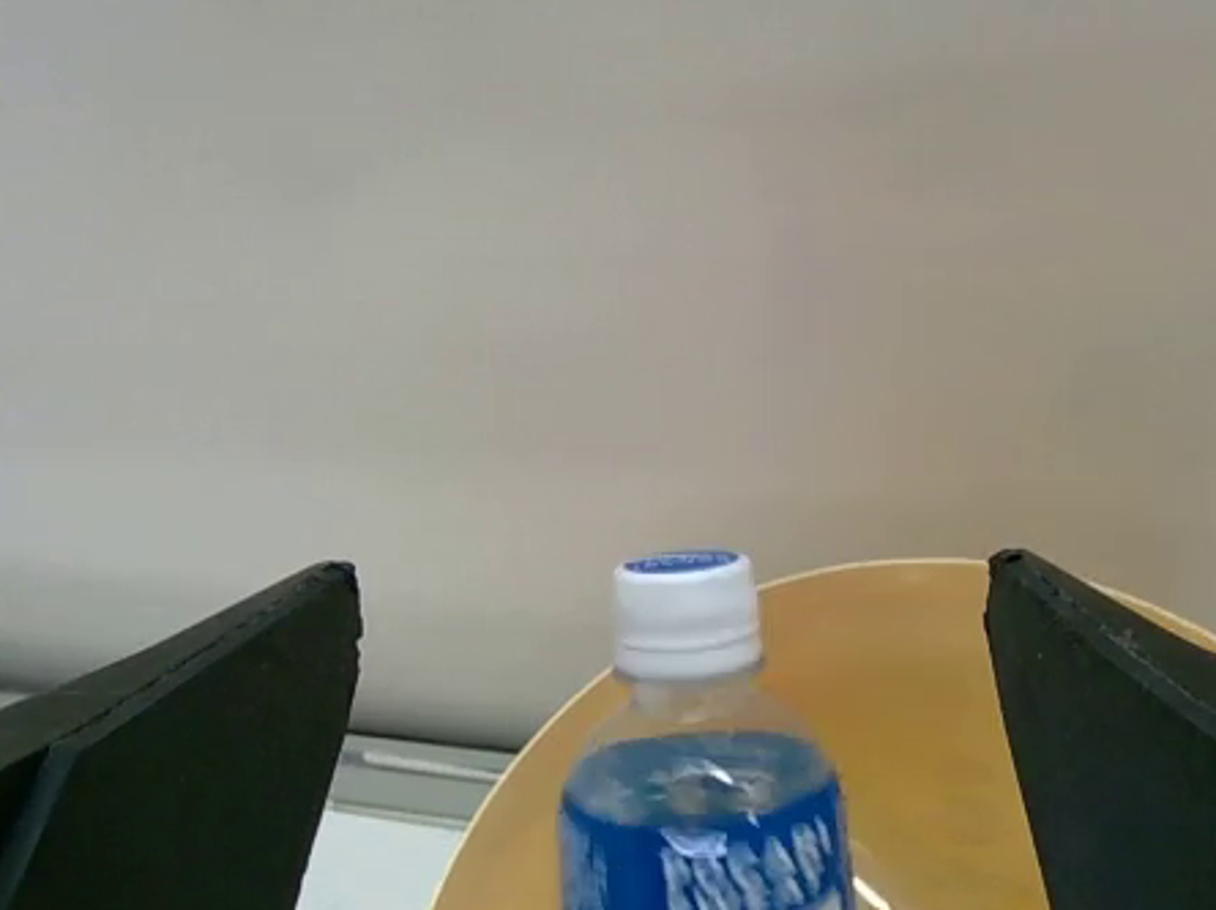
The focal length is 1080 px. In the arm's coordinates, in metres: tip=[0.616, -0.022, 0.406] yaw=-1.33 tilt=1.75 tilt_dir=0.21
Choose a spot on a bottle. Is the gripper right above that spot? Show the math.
Bottle: pixel (700, 807)
Going straight down, the gripper lands at: (763, 862)
Offset right in the image ≈ -0.010 m
Offset up in the image ≈ 0.009 m
Image right, in the arm's axes = (cos(yaw), sin(yaw)) = (cos(-1.33), sin(-1.33)) = (0.238, -0.971)
Image up, in the arm's axes = (-sin(yaw), cos(yaw)) = (0.971, 0.238)
Move = offset right × image right + offset up × image up = -0.010 × (0.238, -0.971) + 0.009 × (0.971, 0.238) = (0.006, 0.012) m
Goal = tip + move = (0.616, -0.022) + (0.006, 0.012) = (0.622, -0.010) m
Distance to move = √(0.006² + 0.012²) = 0.013 m
Lined up (within 0.02 m)? 0.013 < 0.02, so yes
